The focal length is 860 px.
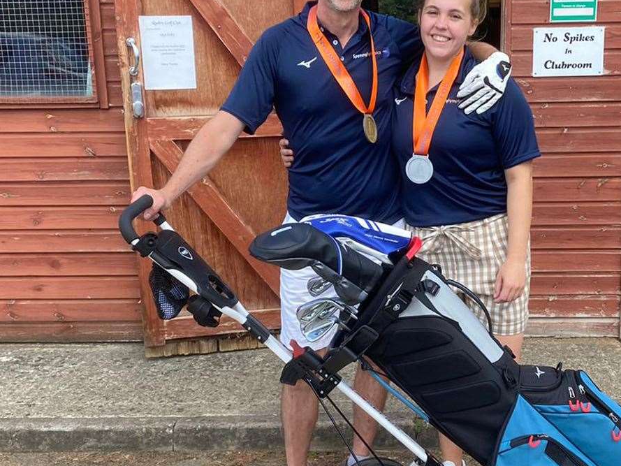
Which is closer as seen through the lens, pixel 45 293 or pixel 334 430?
pixel 334 430

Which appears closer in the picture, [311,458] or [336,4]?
[336,4]

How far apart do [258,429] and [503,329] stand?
1.55 meters

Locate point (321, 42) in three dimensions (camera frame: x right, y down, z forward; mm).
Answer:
(46, -710, 3308)

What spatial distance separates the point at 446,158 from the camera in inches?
122

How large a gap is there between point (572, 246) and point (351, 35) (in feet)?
8.00

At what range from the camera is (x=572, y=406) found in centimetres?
266

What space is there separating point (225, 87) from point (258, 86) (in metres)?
1.84

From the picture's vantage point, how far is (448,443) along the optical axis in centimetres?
346

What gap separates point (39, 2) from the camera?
17.3ft

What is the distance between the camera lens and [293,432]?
139 inches

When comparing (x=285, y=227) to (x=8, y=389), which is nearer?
(x=285, y=227)

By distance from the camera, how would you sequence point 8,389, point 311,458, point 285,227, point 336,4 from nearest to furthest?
point 285,227 < point 336,4 < point 311,458 < point 8,389

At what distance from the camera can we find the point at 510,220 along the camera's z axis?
3.08 m

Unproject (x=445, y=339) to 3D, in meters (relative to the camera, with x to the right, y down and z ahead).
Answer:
(0.41, 0.33, 2.59)

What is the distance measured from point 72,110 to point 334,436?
102 inches

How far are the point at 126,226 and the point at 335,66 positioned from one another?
42.6 inches

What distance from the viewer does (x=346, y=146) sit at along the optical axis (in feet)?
10.9

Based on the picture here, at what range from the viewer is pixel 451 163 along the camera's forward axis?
3.10 m

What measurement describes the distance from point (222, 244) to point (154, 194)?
2.34 metres

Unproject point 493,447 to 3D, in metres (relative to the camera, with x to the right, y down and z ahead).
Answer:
(0.58, 0.68, 2.65)

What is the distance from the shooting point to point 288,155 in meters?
3.50

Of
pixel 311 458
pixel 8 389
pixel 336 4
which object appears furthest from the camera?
pixel 8 389
